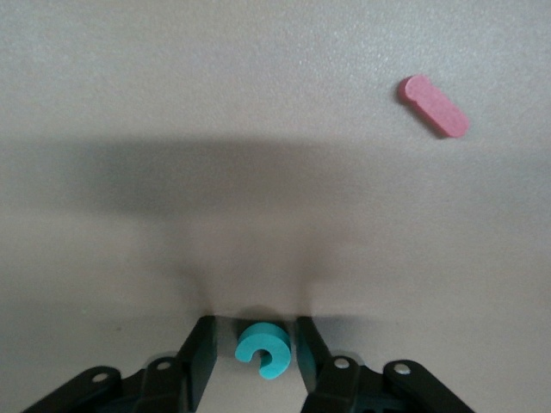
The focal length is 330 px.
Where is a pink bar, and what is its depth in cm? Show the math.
Pixel: (435, 106)
Edge pixels: (403, 79), (462, 135)
Apparent size = √((462 - 403)² + (135 - 79)²) = 81 px
Actual size ≈ 3.1 cm
Depth = focal length · actual size / apparent size = 330 · 3.1 / 81 = 12.6 cm
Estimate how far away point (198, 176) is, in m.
0.134
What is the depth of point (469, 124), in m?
0.125
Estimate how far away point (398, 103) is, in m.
0.124
